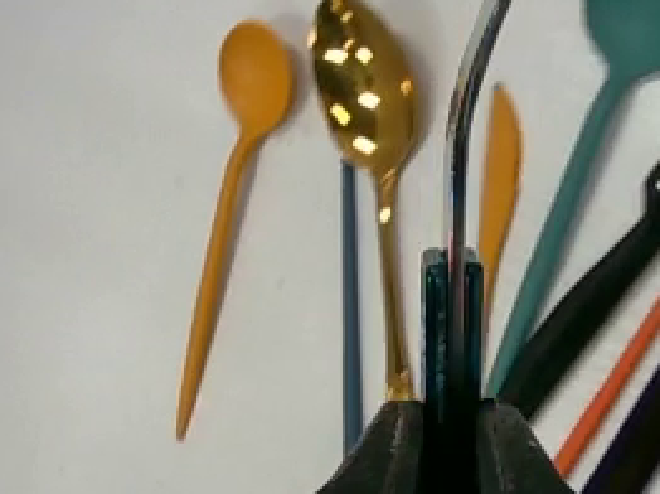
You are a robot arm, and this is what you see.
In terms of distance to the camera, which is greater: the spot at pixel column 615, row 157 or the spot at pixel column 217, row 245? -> the spot at pixel column 217, row 245
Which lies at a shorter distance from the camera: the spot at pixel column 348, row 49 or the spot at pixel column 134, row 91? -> the spot at pixel column 348, row 49
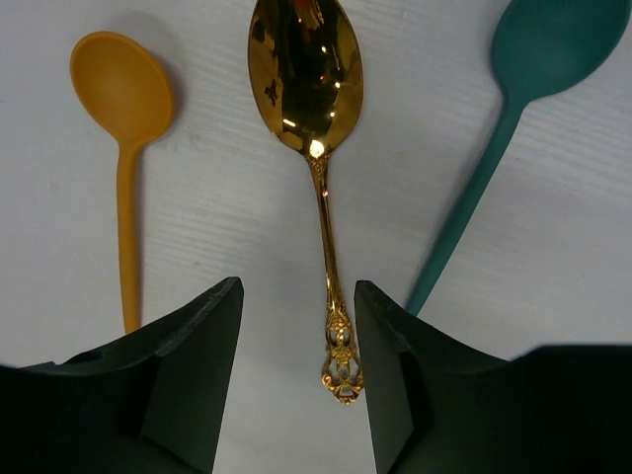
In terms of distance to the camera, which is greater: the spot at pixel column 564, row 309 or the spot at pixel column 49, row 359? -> the spot at pixel column 49, row 359
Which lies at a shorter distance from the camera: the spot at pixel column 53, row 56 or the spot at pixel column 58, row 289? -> the spot at pixel column 53, row 56
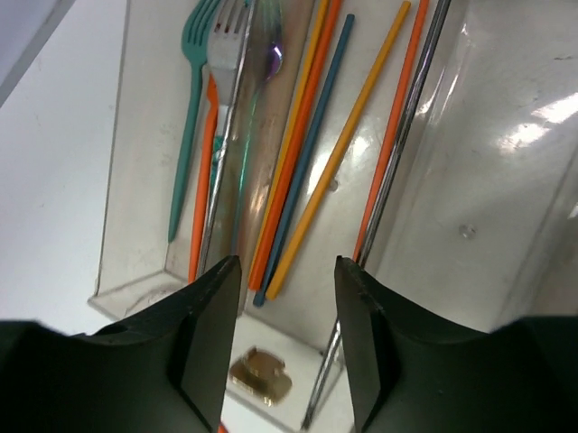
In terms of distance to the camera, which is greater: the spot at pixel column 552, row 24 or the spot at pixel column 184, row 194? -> the spot at pixel column 184, row 194
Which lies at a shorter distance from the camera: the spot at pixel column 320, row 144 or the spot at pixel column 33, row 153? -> the spot at pixel column 320, row 144
